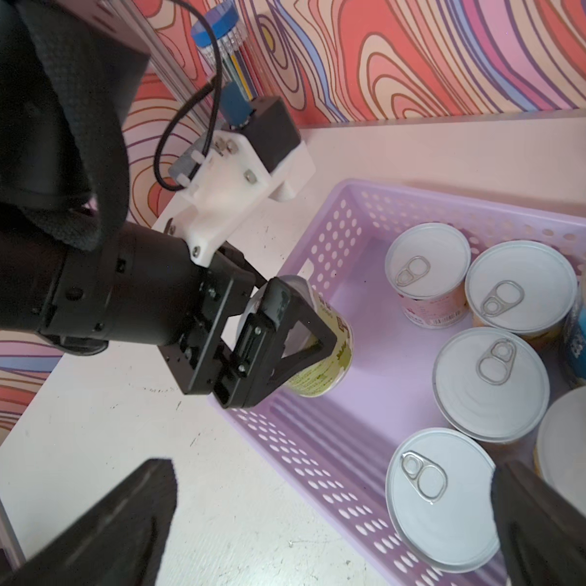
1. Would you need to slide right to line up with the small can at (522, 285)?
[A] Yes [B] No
A
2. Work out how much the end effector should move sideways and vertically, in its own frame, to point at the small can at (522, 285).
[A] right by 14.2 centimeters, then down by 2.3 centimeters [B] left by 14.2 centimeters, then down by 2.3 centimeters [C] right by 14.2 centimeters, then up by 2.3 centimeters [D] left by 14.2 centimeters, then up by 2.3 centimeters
A
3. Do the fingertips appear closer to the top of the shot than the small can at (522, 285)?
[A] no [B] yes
A
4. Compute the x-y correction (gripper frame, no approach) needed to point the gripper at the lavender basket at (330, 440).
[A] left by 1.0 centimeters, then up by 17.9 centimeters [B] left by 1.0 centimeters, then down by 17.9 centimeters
B
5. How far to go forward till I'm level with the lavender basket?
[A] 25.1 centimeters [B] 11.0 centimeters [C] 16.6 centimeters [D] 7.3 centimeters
C
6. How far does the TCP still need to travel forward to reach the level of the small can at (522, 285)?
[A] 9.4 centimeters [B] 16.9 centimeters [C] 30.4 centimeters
B
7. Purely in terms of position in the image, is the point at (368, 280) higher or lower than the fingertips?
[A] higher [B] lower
A
